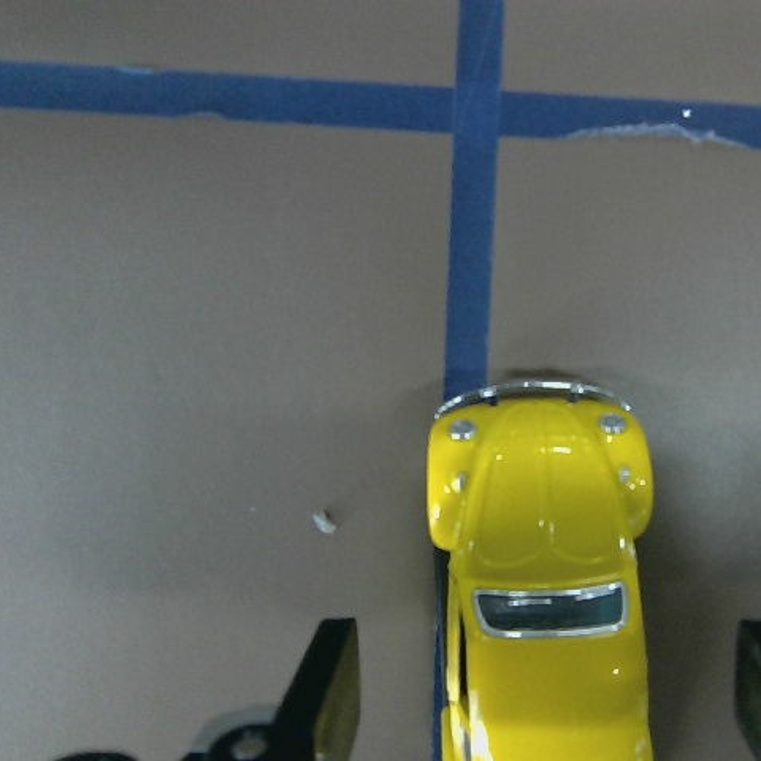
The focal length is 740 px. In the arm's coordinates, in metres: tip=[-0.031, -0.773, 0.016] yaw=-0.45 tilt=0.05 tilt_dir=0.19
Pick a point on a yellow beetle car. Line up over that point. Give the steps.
Yellow beetle car: pixel (538, 463)
Where the gripper would land: (544, 647)
Gap right in the image ≈ -0.002 m
Gap up in the image ≈ 0.043 m
Image right, in the arm's axes = (cos(yaw), sin(yaw)) = (cos(-0.45), sin(-0.45)) = (0.900, -0.435)
Image up, in the arm's axes = (-sin(yaw), cos(yaw)) = (0.435, 0.900)
Move = gap right × image right + gap up × image up = -0.002 × (0.900, -0.435) + 0.043 × (0.435, 0.900) = (0.017, 0.040) m
Goal = tip + move = (-0.031, -0.773) + (0.017, 0.040) = (-0.014, -0.733) m
Length of the move = √(0.017² + 0.040²) = 0.043 m
Lined up to begin with (within 0.02 m)? 0.043 ≥ 0.02, so no
